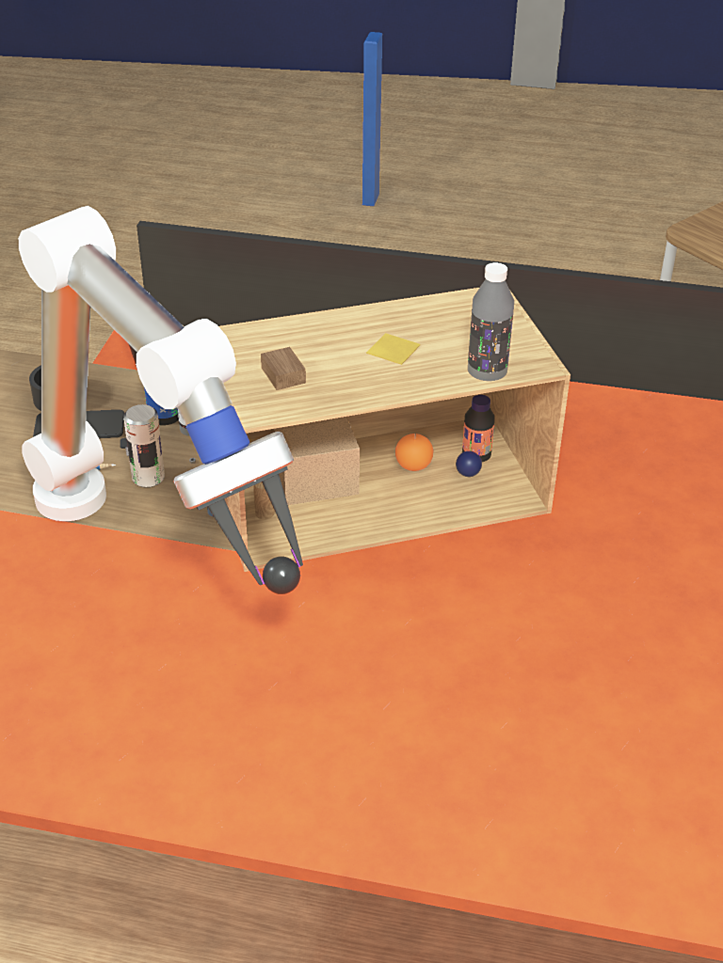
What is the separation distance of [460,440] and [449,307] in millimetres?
263

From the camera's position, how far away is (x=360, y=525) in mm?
2016

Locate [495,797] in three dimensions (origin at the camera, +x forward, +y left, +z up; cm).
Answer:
(163.4, -17.0, -40.1)

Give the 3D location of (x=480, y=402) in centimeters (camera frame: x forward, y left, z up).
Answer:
(208.1, -19.2, 12.8)

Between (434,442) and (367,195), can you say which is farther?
(367,195)

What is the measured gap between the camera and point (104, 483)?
204.9 cm

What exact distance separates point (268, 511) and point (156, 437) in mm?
214

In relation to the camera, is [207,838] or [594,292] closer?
[207,838]

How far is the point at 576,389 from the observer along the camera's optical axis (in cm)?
231.1

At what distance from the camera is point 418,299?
2035 mm

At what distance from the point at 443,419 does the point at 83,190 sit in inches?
100.46

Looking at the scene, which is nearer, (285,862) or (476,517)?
(285,862)

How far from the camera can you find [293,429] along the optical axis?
80.54 inches

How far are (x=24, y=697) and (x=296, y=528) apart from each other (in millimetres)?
491

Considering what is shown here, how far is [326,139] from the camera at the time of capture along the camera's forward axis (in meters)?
4.670

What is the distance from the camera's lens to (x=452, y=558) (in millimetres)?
1971

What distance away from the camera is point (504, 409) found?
2.160 meters
